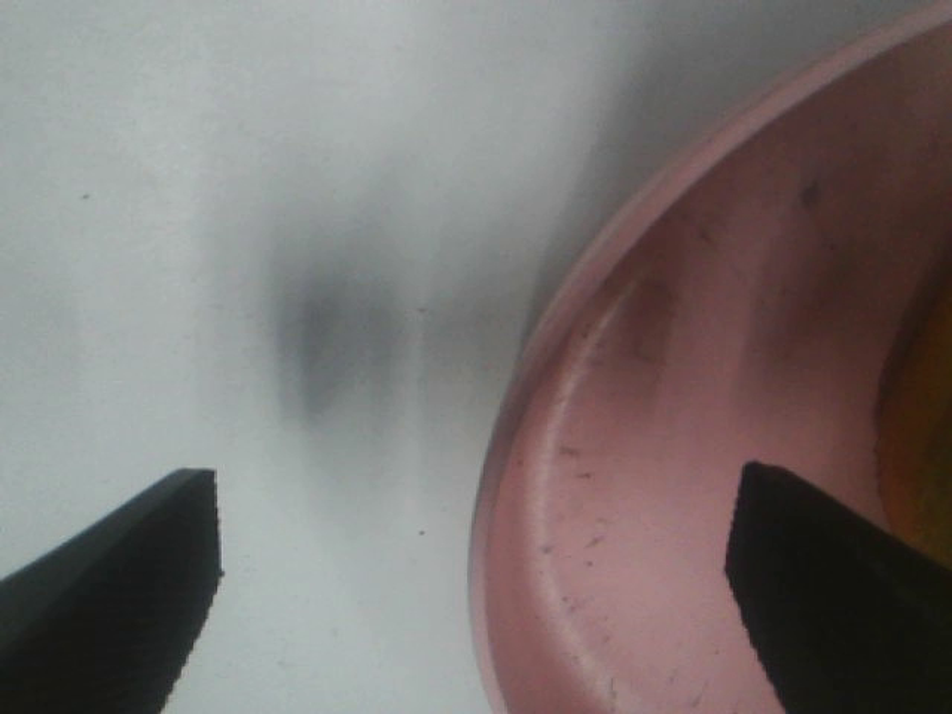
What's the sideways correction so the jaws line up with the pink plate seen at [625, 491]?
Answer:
right 0.031 meters
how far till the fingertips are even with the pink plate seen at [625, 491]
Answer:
0.029 meters
